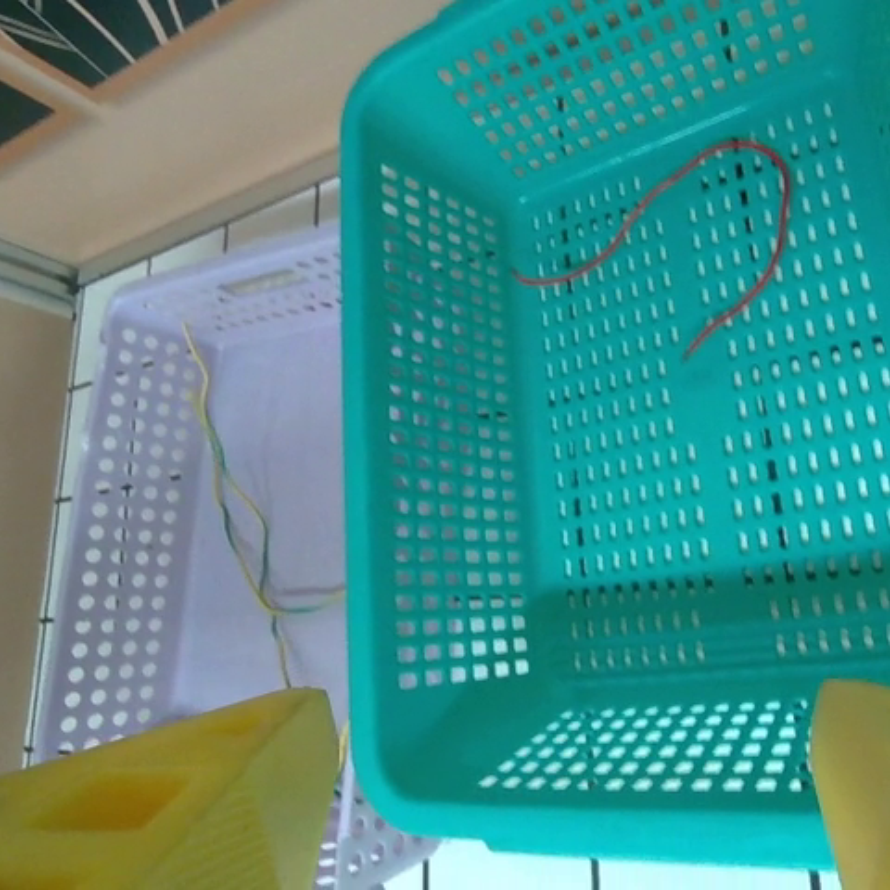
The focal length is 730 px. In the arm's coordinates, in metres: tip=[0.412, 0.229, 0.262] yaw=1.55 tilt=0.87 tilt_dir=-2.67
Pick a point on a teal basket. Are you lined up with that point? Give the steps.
Teal basket: pixel (427, 557)
Spot straight below the gripper: (861, 673)
Offset right in the picture ≈ -0.166 m
Offset up in the picture ≈ 0.052 m
Picture right, in the arm's axes = (cos(yaw), sin(yaw)) = (cos(1.55), sin(1.55)) = (0.021, 1.000)
Picture up, in the arm's axes = (-sin(yaw), cos(yaw)) = (-1.000, 0.021)
Move = offset right × picture right + offset up × picture up = -0.166 × (0.021, 1.000) + 0.052 × (-1.000, 0.021) = (-0.055, -0.165) m
Goal = tip + move = (0.412, 0.229) + (-0.055, -0.165) = (0.357, 0.064) m
Length of the move = √((-0.055)² + (-0.165)²) = 0.174 m
Lined up (within 0.02 m)? 0.174 ≥ 0.02, so no
